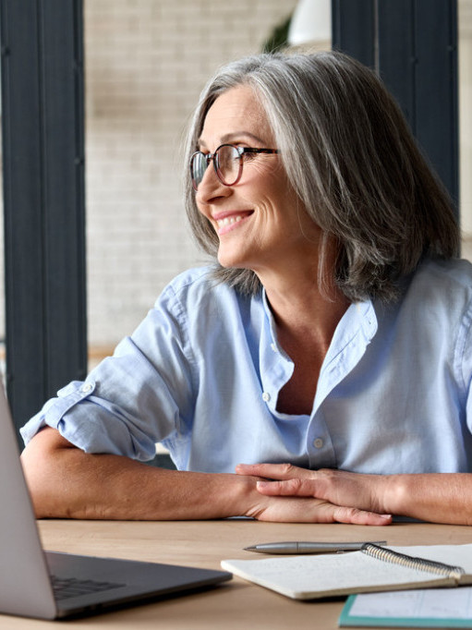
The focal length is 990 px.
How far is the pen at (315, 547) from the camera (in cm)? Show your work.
Edges: (247, 546), (384, 546)
Real size across the line of sight ≈ 15.4 cm
Size in the image = 384 − 247 = 137 px
Distance from the camera = focal length × real size / size in the image = 990 × 15.4 / 137 = 111.3 cm
